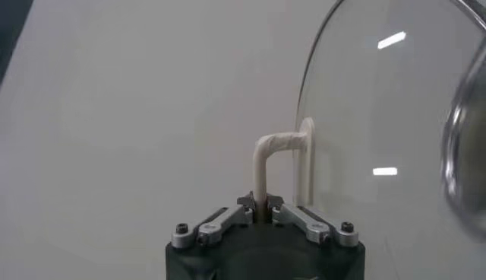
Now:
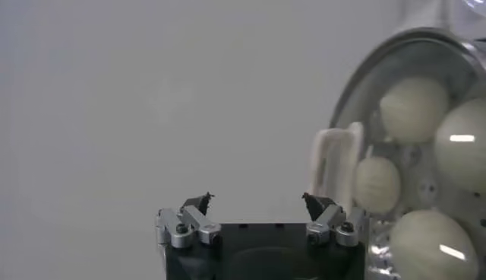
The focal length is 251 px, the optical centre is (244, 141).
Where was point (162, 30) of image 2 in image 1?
out of view
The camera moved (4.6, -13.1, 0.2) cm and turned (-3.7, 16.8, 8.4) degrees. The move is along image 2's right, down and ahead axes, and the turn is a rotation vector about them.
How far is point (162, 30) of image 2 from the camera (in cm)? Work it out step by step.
Same point in image 1: out of view, so can't triangulate
Estimated depth ≈ 60.3 cm
